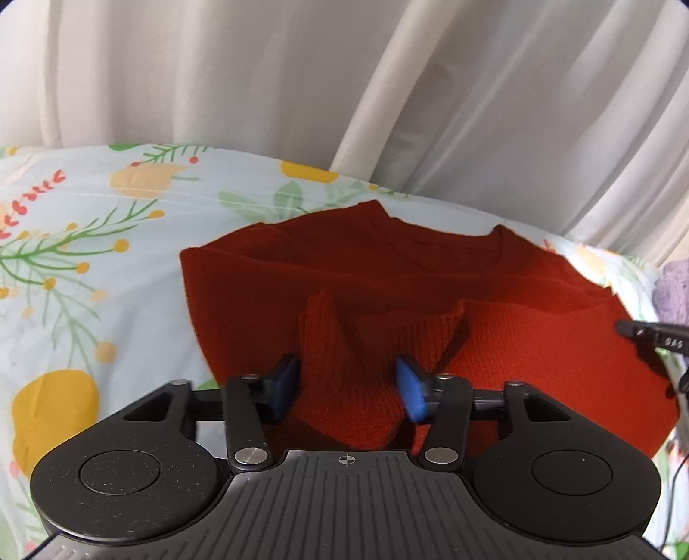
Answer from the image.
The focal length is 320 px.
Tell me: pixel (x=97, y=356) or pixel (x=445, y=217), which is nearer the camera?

pixel (x=97, y=356)

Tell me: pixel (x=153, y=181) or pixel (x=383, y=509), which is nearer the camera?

pixel (x=383, y=509)

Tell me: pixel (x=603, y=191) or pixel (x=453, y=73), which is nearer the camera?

pixel (x=453, y=73)

